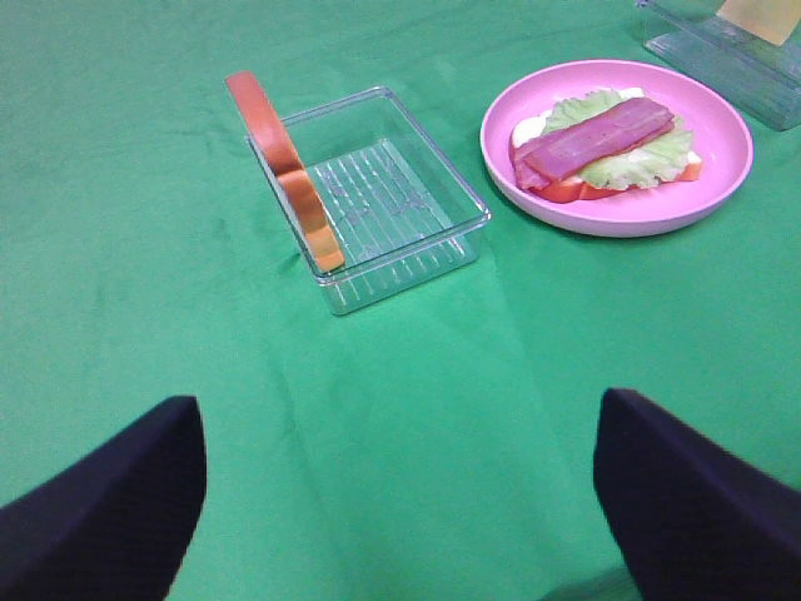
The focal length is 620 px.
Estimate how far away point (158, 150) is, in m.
0.593
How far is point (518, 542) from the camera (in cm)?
33.7
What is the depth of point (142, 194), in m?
0.552
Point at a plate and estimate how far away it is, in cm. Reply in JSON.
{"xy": [668, 207], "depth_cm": 48.5}
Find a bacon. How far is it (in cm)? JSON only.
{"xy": [555, 155], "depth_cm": 48.9}
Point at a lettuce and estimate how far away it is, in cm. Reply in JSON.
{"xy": [655, 163], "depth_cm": 48.7}
